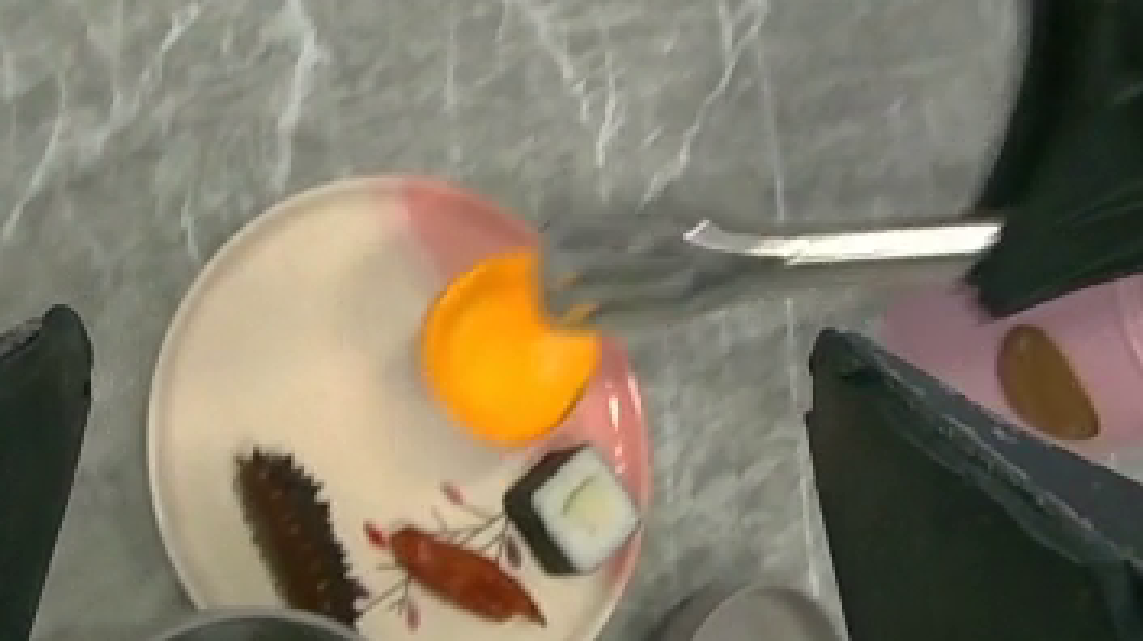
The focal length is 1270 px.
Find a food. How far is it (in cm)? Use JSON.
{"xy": [574, 509], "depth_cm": 48.9}
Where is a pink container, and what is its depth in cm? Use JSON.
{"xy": [1141, 357], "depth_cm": 51.7}
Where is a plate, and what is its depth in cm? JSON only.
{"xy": [293, 338], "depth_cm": 48.0}
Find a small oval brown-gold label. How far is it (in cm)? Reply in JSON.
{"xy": [1041, 386], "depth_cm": 55.9}
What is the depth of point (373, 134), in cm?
53.5
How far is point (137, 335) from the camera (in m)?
0.46
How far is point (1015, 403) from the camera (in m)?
0.57
